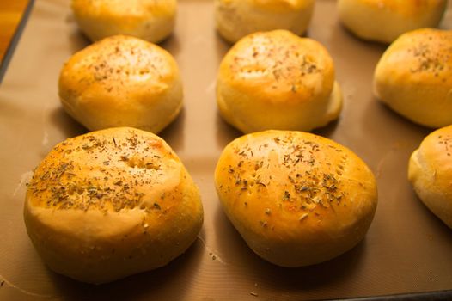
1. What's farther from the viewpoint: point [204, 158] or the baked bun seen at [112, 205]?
point [204, 158]
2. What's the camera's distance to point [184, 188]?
12.9 inches
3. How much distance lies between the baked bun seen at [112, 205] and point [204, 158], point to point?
3.2 inches
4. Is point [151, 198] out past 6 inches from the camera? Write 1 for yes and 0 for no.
1
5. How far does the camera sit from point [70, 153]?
13.1 inches
